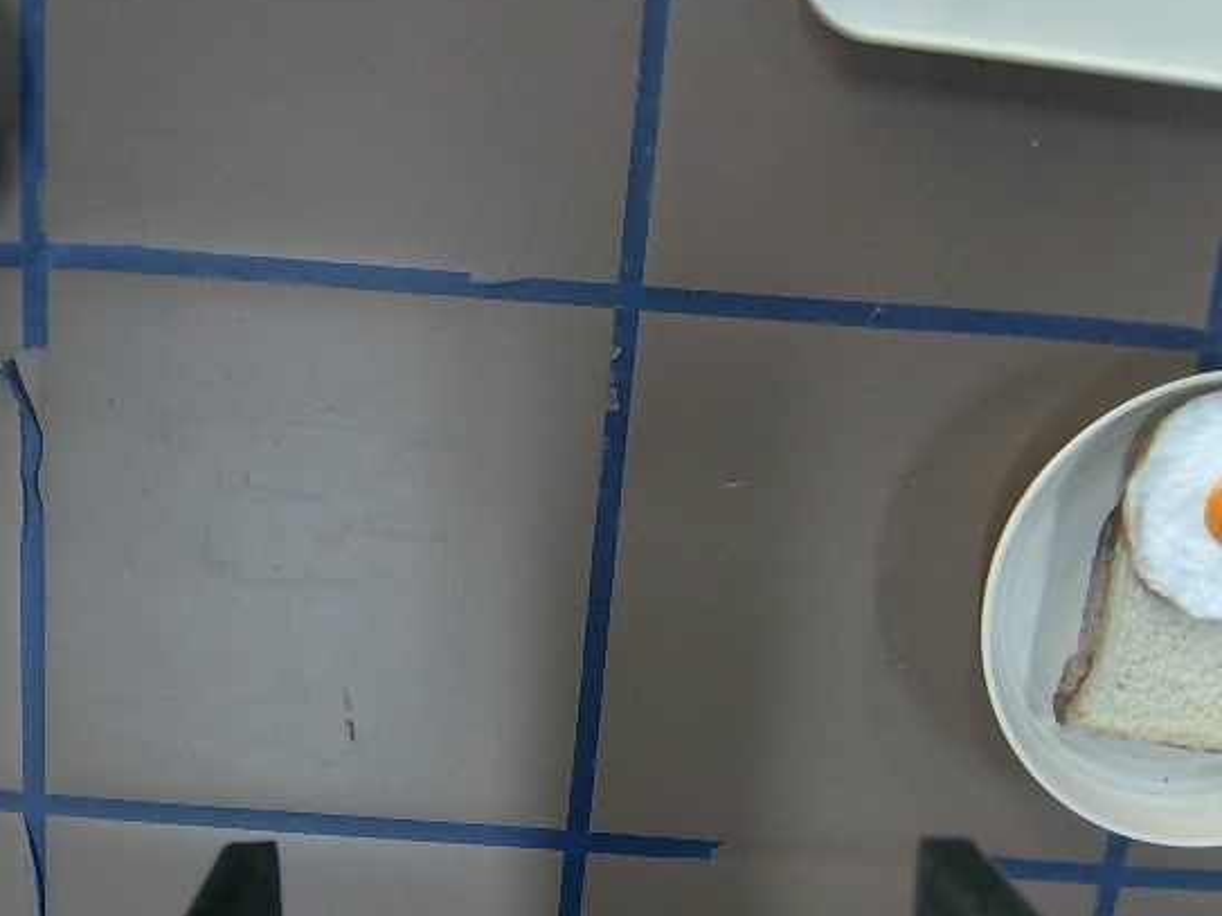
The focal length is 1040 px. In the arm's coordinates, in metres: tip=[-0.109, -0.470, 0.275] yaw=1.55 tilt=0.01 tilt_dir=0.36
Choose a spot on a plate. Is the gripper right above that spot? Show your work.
Plate: pixel (1025, 671)
Where the gripper would land: (539, 544)
Gap right in the image ~ 0.203 m
Gap up in the image ~ -0.058 m
Image right, in the arm's axes = (cos(yaw), sin(yaw)) = (cos(1.55), sin(1.55)) = (0.021, 1.000)
Image up, in the arm's axes = (-sin(yaw), cos(yaw)) = (-1.000, 0.021)
Move = gap right * image right + gap up * image up = 0.203 * (0.021, 1.000) + (-0.058) * (-1.000, 0.021) = (0.062, 0.202) m
Goal = tip + move = (-0.109, -0.470) + (0.062, 0.202) = (-0.047, -0.268) m
Distance to move = sqrt(0.062**2 + 0.202**2) = 0.211 m
Lined up (within 0.02 m)? 0.211 >= 0.02, so no
